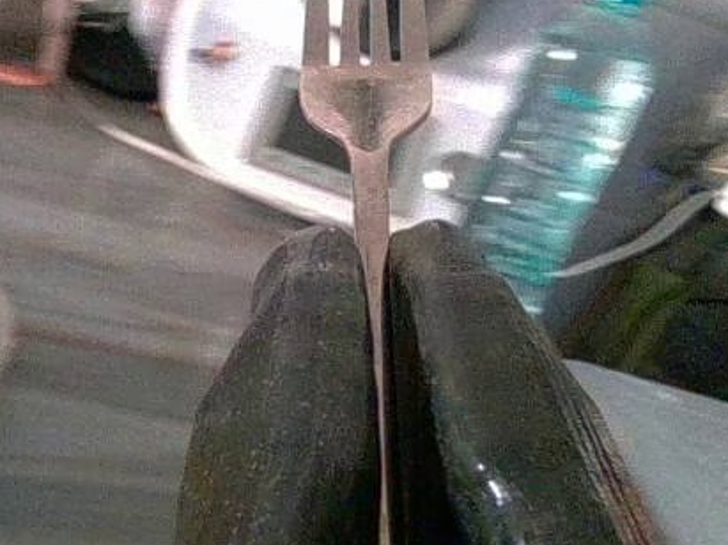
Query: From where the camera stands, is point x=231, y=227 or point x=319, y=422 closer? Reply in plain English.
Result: Point x=319, y=422, by the look of it.
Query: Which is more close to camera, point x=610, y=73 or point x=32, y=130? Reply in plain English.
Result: The nearer one is point x=610, y=73.
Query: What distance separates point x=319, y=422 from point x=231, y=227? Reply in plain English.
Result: Somewhere around 0.416 meters.
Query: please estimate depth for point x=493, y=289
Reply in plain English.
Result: It's about 0.078 meters away.
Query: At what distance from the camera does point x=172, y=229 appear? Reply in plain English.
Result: That's 0.432 meters.
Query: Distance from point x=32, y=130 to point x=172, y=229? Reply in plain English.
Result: Best guess: 0.154 meters.
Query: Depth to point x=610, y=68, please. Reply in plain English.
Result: Maybe 0.392 meters.
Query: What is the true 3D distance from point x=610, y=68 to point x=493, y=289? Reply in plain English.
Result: Close to 0.355 meters.
